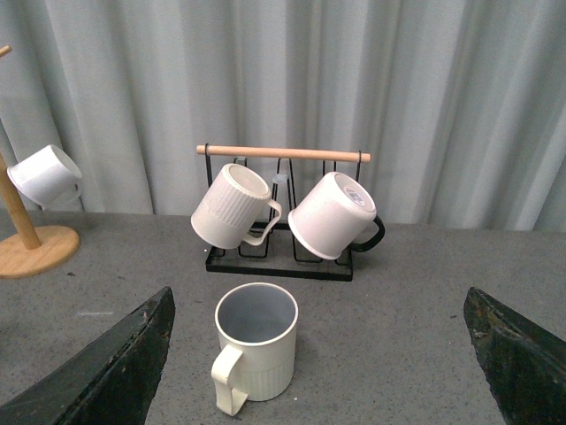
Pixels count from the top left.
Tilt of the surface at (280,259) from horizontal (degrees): 1
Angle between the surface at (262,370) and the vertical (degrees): 4
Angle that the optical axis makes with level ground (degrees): 30
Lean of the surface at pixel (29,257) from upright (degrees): 89
